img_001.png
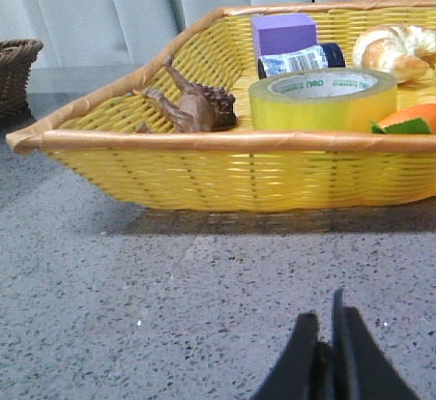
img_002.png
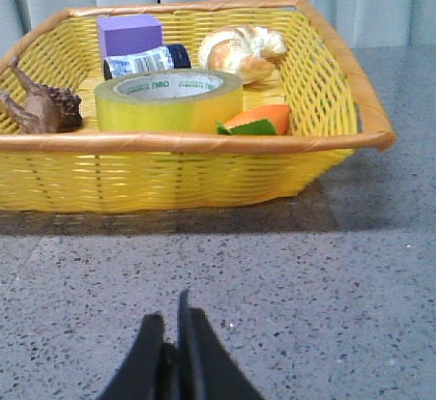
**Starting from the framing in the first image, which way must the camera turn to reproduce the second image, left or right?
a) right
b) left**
a)

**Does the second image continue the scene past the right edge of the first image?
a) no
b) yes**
b)

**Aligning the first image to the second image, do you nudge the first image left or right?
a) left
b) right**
a)

